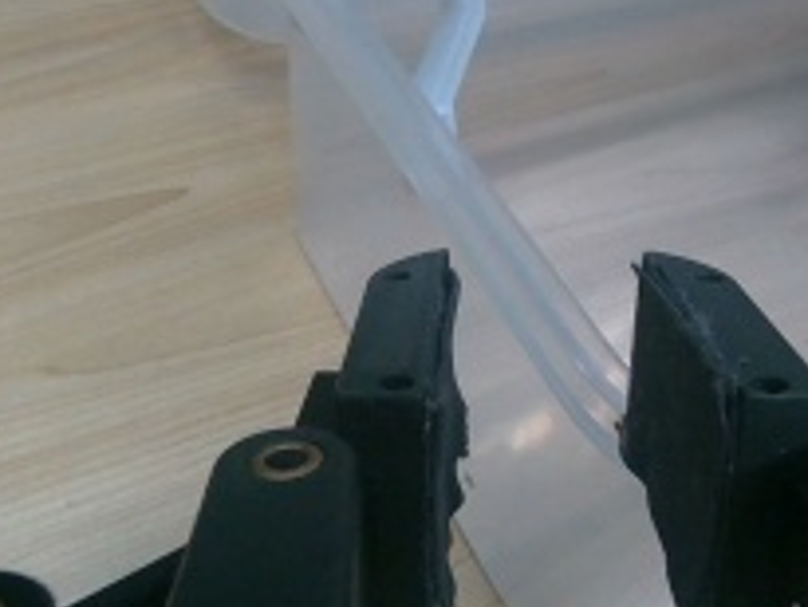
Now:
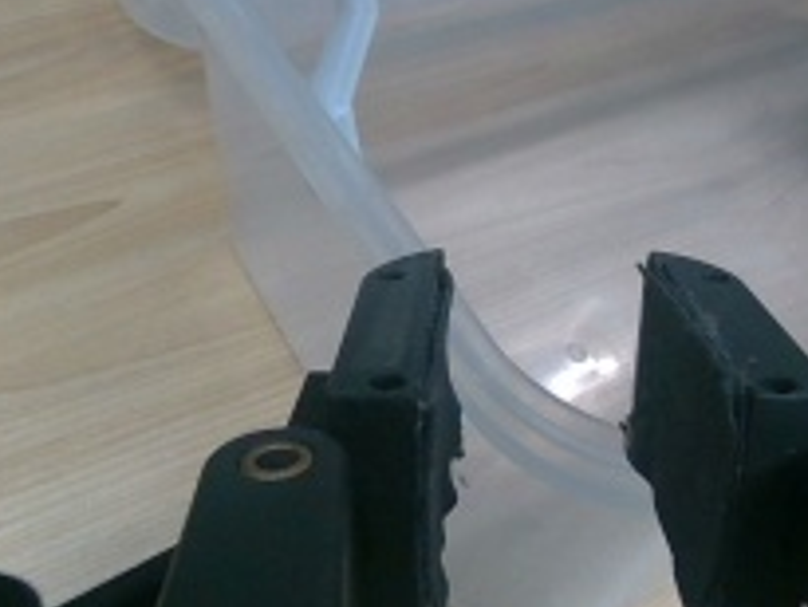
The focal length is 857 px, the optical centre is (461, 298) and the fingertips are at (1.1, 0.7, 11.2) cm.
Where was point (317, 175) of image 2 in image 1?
[414, 166]
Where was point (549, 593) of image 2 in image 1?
[613, 596]
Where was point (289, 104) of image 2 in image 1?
[389, 96]
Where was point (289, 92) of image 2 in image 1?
[390, 84]
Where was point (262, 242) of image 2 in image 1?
[331, 235]
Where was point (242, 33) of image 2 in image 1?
[341, 26]
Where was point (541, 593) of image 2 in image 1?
[605, 596]
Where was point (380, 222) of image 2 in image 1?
[483, 214]
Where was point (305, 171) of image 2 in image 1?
[400, 162]
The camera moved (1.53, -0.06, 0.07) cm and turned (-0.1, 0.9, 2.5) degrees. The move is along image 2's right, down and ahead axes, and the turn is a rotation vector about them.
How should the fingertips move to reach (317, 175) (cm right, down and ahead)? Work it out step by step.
Match in image 1: (414, 166)
Lens distortion: small
Without the rotation = (414, 166) rotated by (0.1, -0.9, -2.5) degrees = (395, 167)
Shift in x = 395 - 317 = 78 px
Pixels from centre = 395 - 461 = -66 px
Depth = (focal length × move right - pixels from centre × move ahead) / shift = (857 × 1.53 - (-66) × 0.07) / 78 = (1311.21 - (-4.62)) / 78 = 1315.83 / 78 = 16.9 cm
Right of the camera = (x - centre x) × depth / focal length = (317 - 461) × 16.9 / 857 = -2.8 cm
Down from the camera = (y - centre y) × depth / focal length = (175 - 298) × 16.9 / 857 = -2.4 cm
Offset = (right, down, depth) - fingertips = (-2.8, -2.4, 16.9) - (1.1, 0.7, 11.2) = (-3.9, -3.1, 5.7) cm
Between the fingers? no
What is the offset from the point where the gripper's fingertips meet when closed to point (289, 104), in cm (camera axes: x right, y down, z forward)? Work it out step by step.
Match in image 1: (389, 96)
Lens distortion: small
Without the rotation = (389, 96) rotated by (0.1, -0.9, -2.5) degrees = (367, 98)
Shift in x = 367 - 289 = 78 px
Pixels from centre = 367 - 461 = -94 px
Depth = (focal length × move right - pixels from centre × move ahead) / shift = (857 × 1.53 - (-94) × 0.07) / 78 = (1311.21 - (-6.58)) / 78 = 1317.79 / 78 = 16.9 cm
Right of the camera = (x - centre x) × depth / focal length = (289 - 461) × 16.9 / 857 = -3.4 cm
Down from the camera = (y - centre y) × depth / focal length = (104 - 298) × 16.9 / 857 = -3.8 cm
Offset = (right, down, depth) - fingertips = (-3.4, -3.8, 16.9) - (1.1, 0.7, 11.2) = (-4.5, -4.5, 5.7) cm
Between the fingers? no
